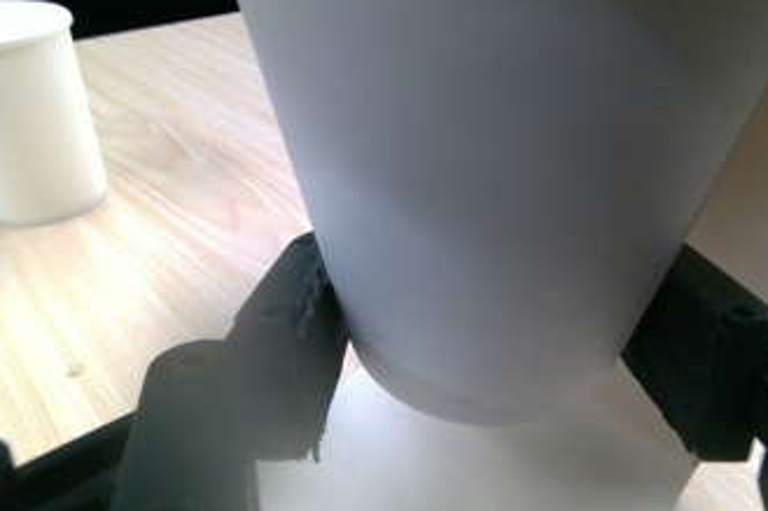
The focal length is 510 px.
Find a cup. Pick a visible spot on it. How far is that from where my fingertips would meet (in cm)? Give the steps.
Where the fingertips would meet: at (475, 264), depth ≈ 11.2 cm
Cup: at (17, 108), depth ≈ 22.0 cm
Ahead = object depth - fingertip depth = 22.0 - 11.2 = 10.8 cm
Right of the fingertips ≈ -19.1 cm
Down from the fingertips ≈ -6.2 cm
Distance = √(ahead² + right² + down²) = √(10.8² + (-19.1)² + (-6.2)²) = 22.8 cm
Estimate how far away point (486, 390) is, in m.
0.07
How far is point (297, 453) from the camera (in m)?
0.07
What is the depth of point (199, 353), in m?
0.07
